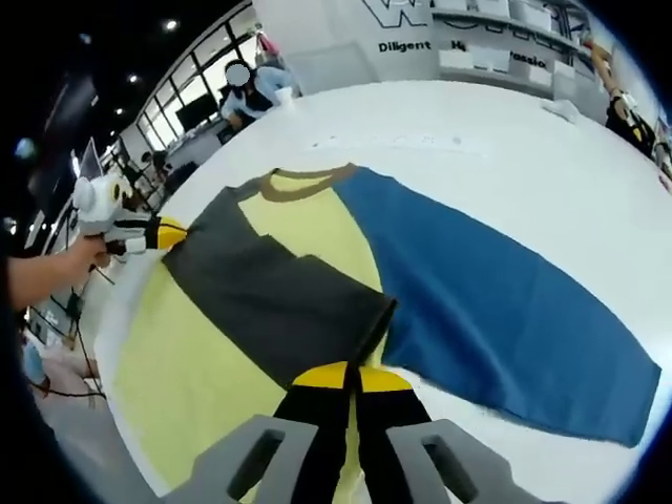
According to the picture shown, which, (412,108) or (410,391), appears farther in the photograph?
(412,108)

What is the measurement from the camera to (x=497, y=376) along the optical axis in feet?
0.314

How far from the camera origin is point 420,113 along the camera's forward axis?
34.0 cm

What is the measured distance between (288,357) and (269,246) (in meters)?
0.112

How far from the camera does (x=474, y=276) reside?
138 mm

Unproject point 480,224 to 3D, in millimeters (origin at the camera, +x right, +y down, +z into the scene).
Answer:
(110, -32, 161)

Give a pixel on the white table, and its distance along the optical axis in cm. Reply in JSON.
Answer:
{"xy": [505, 137], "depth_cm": 24.4}

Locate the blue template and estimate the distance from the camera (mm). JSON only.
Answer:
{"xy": [494, 305], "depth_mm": 122}

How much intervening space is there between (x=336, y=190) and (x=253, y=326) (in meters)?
0.160

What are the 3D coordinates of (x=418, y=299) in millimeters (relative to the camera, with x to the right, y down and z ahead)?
(46, 24, 139)

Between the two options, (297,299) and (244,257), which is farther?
(244,257)

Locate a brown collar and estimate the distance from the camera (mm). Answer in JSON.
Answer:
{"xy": [305, 185], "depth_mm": 255}

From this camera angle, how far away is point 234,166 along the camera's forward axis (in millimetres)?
404

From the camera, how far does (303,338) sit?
13.3 cm

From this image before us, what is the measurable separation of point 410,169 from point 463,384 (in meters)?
0.220

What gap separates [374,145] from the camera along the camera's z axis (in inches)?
11.30

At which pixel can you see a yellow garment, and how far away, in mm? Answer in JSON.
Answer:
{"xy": [179, 357], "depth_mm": 161}

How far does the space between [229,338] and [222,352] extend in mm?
15

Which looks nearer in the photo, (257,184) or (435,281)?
(435,281)

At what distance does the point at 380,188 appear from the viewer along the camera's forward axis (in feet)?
0.701

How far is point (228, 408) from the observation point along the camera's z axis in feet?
0.407
